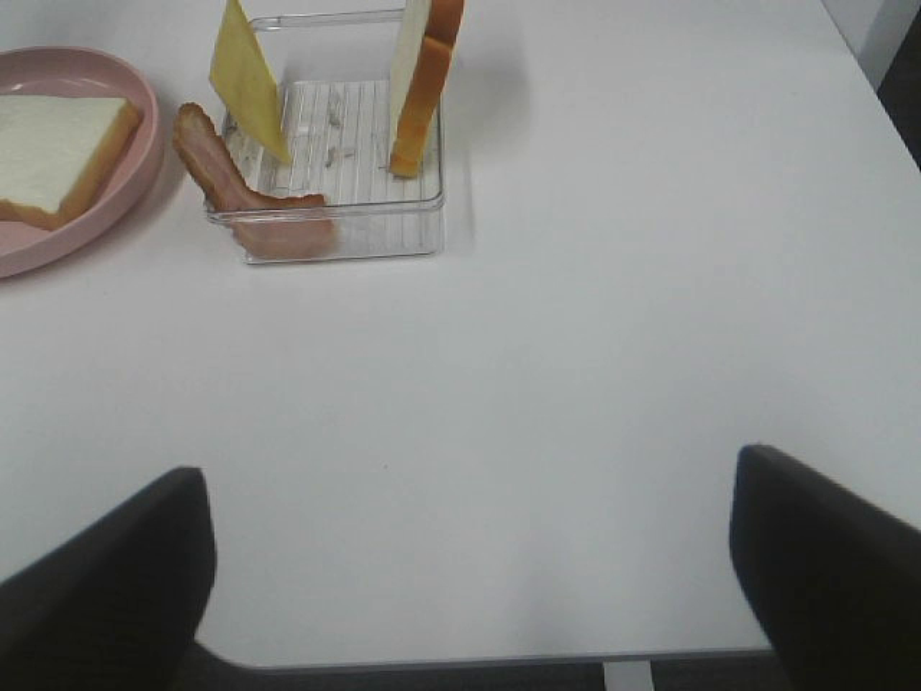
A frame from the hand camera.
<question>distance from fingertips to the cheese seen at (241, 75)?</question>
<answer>0.41 meters</answer>
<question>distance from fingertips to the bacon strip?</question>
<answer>0.33 meters</answer>
